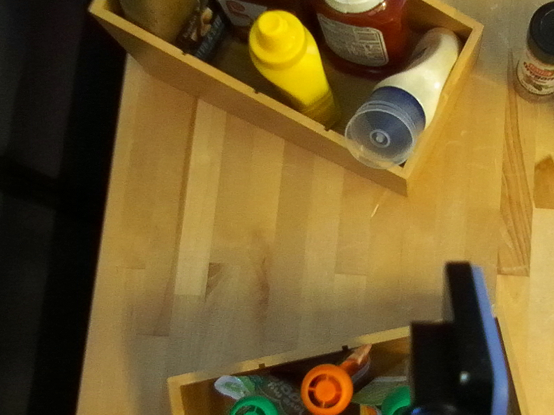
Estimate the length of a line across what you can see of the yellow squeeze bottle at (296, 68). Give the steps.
Physical span ≈ 4.0 cm
Edges: (277, 86), (318, 50)
Apparent span = √((318 - 277)² + (86 - 50)²) = 55 px
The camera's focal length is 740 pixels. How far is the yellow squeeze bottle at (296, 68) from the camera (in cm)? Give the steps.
Depth = focal length · physical span / apparent span = 740 · 4.0 / 55 = 53.8 cm
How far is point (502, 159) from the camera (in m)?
0.65
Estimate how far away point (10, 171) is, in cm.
77.5
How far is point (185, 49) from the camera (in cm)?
60.0
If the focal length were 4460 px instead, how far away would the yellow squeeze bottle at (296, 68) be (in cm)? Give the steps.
Depth = focal length · physical span / apparent span = 4460 · 4.0 / 55 = 324.4 cm
